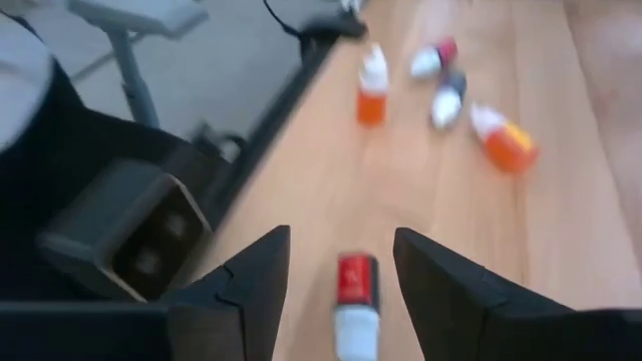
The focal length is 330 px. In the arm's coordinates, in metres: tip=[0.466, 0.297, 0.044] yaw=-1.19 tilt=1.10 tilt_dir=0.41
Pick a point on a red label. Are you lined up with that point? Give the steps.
Red label: at (353, 292)
Spot straight below the gripper: (348, 280)
Gap right in the image ≈ 0.001 m
Gap up in the image ≈ -0.005 m
Image right, in the arm's axes = (cos(yaw), sin(yaw)) = (cos(-1.19), sin(-1.19)) = (0.372, -0.928)
Image up, in the arm's axes = (-sin(yaw), cos(yaw)) = (0.928, 0.372)
Move = gap right × image right + gap up × image up = 0.001 × (0.372, -0.928) + (-0.005) × (0.928, 0.372) = (-0.004, -0.003) m
New position = tip + move = (0.466, 0.297) + (-0.004, -0.003) = (0.462, 0.294) m
Length of the move = √((-0.004)² + (-0.003)²) = 0.005 m
Lined up (within 0.02 m)? 0.005 < 0.02, so yes
